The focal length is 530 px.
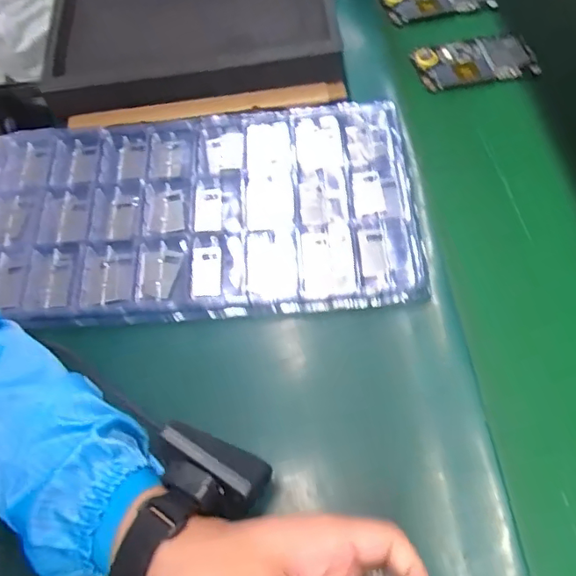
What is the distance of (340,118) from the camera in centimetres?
51.1

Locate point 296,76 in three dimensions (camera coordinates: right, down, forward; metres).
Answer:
(0.008, -0.211, 0.530)

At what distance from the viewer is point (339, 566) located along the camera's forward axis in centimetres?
28.8

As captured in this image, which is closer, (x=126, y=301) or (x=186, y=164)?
(x=126, y=301)

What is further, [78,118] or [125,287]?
[78,118]

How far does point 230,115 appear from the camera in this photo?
20.64 inches

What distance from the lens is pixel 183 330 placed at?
0.44m

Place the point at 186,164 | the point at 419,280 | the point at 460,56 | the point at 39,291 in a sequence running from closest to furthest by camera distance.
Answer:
1. the point at 419,280
2. the point at 39,291
3. the point at 186,164
4. the point at 460,56

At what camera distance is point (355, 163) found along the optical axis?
487 millimetres

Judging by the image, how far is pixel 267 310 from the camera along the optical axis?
17.14 inches

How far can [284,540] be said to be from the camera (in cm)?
27.9

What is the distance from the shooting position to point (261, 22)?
64.8 centimetres

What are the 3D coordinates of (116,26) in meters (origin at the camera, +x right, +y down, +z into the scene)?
(-0.211, -0.321, 0.651)

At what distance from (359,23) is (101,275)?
1.345ft

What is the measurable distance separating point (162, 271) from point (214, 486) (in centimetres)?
20.7

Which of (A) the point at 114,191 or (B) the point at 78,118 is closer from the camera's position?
(A) the point at 114,191

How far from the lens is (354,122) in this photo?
50.8 centimetres

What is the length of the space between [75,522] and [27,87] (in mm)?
767

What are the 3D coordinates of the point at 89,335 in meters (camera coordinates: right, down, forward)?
(-0.166, 0.040, 0.442)

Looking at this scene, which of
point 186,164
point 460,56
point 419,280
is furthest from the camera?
point 460,56

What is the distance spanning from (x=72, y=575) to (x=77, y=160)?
37.3cm

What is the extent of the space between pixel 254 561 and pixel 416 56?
50.8cm

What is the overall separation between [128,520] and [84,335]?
0.19m
